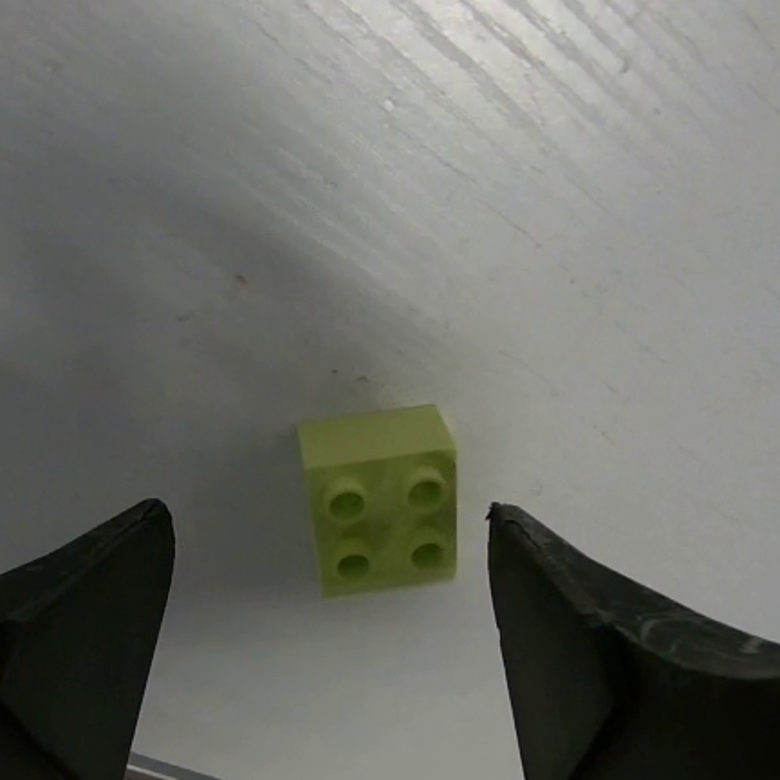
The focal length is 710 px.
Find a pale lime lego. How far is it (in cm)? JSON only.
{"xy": [380, 468], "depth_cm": 14.4}
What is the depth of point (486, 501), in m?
0.176
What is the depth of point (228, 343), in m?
0.147
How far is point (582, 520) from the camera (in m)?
0.184
